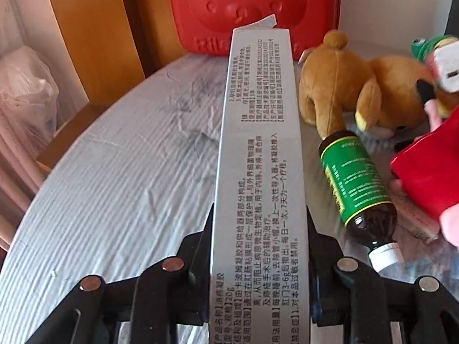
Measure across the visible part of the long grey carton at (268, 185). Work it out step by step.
Actual size ≈ 2.9 cm
Edges: (215, 184), (304, 186)
Apparent size = √((304 - 215)² + (186 - 184)²) = 89 px
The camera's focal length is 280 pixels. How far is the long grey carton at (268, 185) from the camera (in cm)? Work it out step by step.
Distance = focal length × actual size / apparent size = 280 × 2.9 / 89 = 9.1 cm
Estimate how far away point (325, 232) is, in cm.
24.4
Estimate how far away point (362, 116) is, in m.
0.256
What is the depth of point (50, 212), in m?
0.274
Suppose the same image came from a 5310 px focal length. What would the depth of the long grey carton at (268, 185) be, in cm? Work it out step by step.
Distance = focal length × actual size / apparent size = 5310 × 2.9 / 89 = 173.0 cm
